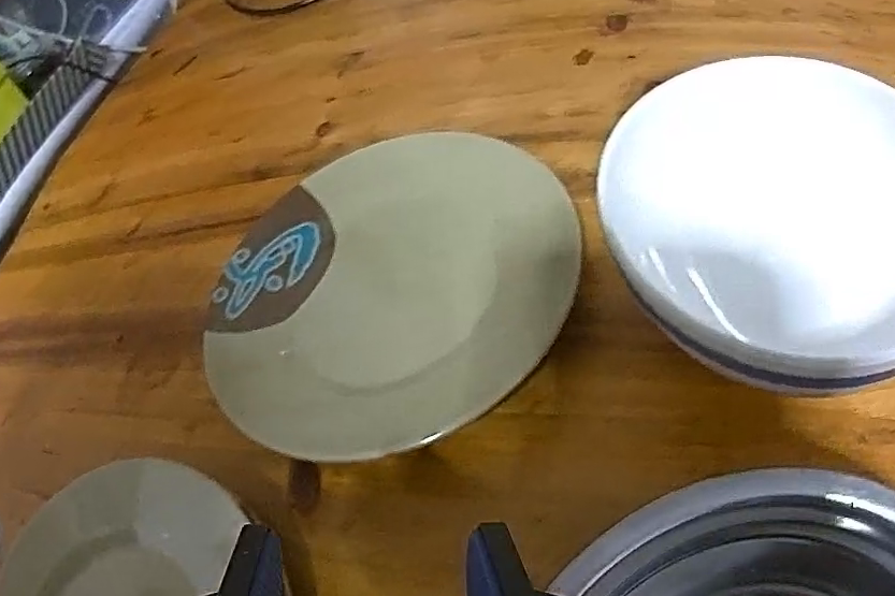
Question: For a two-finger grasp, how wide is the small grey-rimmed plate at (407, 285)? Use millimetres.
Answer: 150 mm

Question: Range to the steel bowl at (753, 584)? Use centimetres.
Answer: 14 cm

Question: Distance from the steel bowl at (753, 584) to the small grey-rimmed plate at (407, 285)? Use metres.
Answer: 0.16 m

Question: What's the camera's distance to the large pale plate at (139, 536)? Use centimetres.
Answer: 24 cm

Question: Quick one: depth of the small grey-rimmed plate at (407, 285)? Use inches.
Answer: 10 in

